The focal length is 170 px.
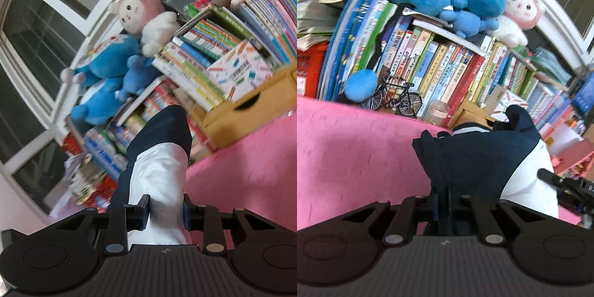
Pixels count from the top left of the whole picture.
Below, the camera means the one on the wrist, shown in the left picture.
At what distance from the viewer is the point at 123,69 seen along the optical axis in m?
0.428

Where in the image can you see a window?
(25,91)

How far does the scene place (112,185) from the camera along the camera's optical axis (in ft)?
1.916

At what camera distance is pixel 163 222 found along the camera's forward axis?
12.1 cm

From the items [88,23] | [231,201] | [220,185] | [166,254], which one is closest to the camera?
[166,254]

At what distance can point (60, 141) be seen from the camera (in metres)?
0.906

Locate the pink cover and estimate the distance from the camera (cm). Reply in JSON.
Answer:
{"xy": [276, 171], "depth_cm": 20.0}

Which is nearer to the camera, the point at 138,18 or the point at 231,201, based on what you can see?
the point at 231,201

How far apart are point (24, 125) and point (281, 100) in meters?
1.160

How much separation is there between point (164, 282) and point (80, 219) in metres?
0.057

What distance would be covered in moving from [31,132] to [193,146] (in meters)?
0.906

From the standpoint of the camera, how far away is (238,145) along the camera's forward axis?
33.5 centimetres

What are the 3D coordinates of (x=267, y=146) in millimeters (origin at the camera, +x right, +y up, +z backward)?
(212, 7, -256)

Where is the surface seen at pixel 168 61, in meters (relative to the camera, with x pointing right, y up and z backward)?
(0.046, 0.220, -0.392)

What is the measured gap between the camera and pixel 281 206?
155mm

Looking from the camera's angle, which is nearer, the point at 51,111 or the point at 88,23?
the point at 88,23

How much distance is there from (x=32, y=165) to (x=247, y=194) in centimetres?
92.6

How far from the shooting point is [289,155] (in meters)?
0.195

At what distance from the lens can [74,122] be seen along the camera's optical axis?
0.547 meters
